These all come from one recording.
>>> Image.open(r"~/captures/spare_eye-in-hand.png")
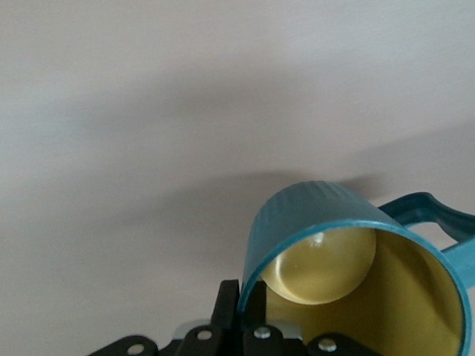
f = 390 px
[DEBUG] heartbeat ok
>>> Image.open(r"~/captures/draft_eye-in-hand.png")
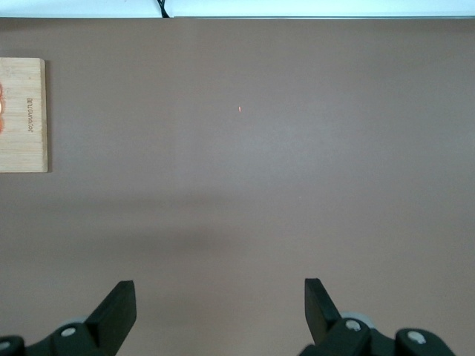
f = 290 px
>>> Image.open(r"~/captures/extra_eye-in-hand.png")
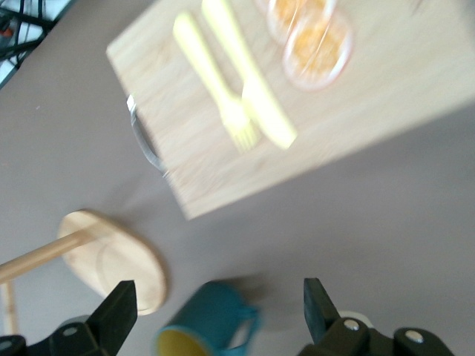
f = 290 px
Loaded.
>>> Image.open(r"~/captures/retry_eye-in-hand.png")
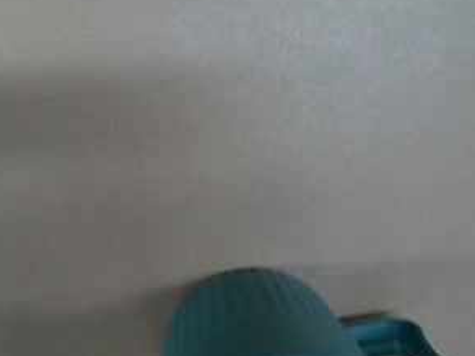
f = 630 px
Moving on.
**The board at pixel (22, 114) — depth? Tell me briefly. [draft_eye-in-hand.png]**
Close to 596 mm.

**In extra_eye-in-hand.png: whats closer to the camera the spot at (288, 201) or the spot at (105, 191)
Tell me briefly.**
The spot at (288, 201) is closer.

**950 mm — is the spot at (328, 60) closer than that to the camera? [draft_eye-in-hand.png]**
yes

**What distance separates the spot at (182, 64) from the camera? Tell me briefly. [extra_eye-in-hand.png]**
319 mm from the camera.

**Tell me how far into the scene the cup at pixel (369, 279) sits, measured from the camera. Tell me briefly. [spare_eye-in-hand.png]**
That's 211 mm.

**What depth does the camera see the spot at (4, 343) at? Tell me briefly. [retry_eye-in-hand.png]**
Around 250 mm.

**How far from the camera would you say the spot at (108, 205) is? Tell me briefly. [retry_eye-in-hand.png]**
Depth: 245 mm.

